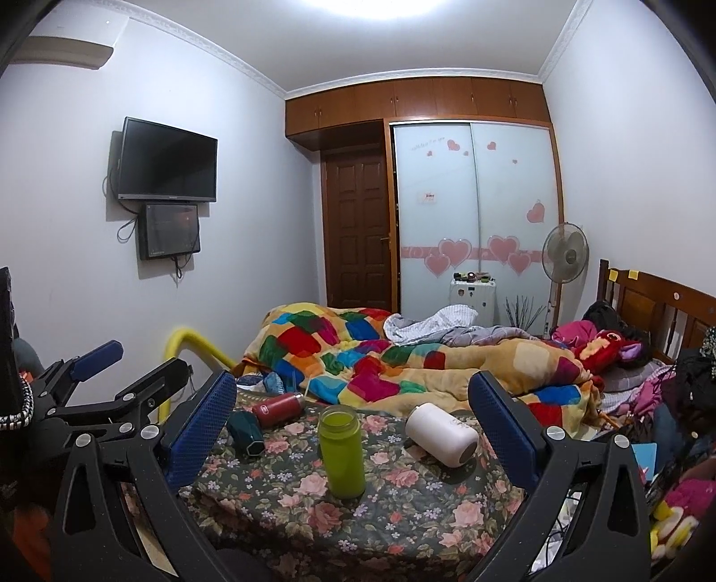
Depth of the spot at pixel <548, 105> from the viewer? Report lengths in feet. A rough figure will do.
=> Its depth is about 5 feet.
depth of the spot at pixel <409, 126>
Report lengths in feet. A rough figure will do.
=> Estimated at 7 feet.
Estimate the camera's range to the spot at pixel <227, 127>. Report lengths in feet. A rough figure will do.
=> Close to 5 feet.
